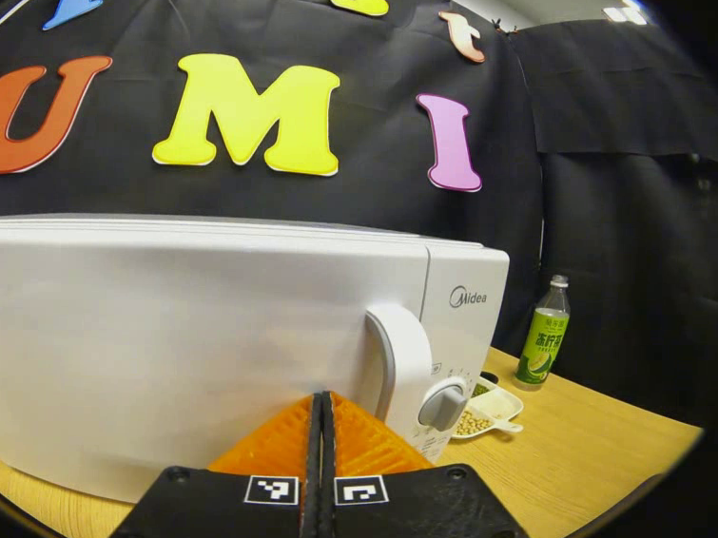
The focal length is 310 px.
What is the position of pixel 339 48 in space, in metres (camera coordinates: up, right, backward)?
(0.557, -0.022, -0.506)

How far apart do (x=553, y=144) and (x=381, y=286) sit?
97.1 centimetres

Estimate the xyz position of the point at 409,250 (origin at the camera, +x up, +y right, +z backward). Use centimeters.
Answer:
(0.9, 2.2, -13.3)

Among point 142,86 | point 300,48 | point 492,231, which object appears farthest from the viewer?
point 492,231

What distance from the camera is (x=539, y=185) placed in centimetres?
79.6

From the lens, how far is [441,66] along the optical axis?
0.62 metres

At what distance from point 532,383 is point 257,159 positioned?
60.5 centimetres

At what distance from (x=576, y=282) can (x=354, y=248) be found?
88.4 cm

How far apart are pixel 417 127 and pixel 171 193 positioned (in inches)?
20.34

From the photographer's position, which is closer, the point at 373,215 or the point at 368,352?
the point at 368,352

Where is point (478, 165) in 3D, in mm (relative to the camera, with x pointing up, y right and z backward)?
(287, 305, -677)

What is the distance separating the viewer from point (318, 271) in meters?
0.11

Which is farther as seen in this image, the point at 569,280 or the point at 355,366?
the point at 569,280

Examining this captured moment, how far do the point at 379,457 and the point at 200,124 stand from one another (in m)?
0.55

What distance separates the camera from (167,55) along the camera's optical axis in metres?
0.34

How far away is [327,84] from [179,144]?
321 mm

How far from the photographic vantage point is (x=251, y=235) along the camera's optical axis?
102 mm

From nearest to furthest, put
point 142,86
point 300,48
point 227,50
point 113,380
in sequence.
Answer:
point 113,380 < point 142,86 < point 227,50 < point 300,48

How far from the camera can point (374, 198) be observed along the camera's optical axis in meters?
0.56

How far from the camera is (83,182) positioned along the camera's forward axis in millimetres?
319

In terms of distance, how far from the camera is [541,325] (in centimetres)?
37.2

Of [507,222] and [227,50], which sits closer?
[227,50]

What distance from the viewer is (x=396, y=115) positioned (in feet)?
1.88
